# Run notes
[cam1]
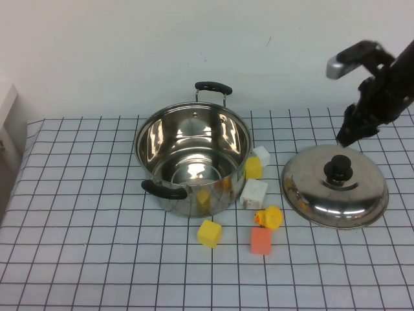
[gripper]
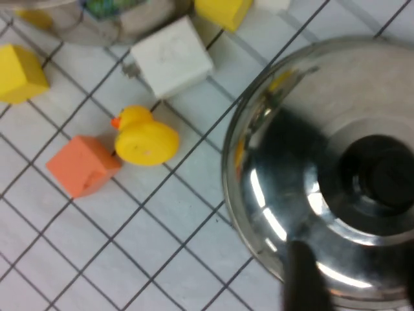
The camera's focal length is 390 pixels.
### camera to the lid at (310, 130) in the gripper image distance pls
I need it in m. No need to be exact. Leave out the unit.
0.28

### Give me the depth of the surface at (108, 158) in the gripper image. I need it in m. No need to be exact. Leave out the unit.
0.32

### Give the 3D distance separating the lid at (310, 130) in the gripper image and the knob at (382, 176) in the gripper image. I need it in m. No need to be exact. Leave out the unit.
0.06

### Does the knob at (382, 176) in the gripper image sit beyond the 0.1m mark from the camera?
yes

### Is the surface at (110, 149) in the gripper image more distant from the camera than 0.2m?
yes

